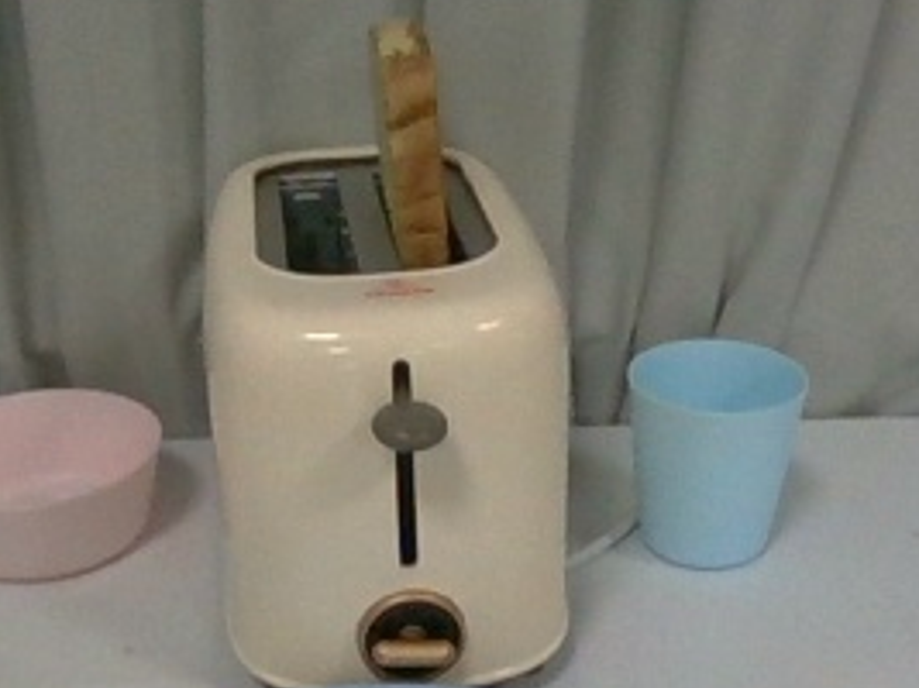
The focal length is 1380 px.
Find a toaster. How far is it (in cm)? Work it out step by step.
Pixel: (387, 397)
Edges: (210, 423), (568, 410)
Span in pixels = √((568 - 210)² + (423 - 410)²) = 358 px
Actual span ≈ 12.7 cm
Depth = focal length · actual span / span in pixels = 1380 · 12.7 / 358 = 49.0 cm
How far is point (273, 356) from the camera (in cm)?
45.9
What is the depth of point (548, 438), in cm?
49.0
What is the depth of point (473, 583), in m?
0.499
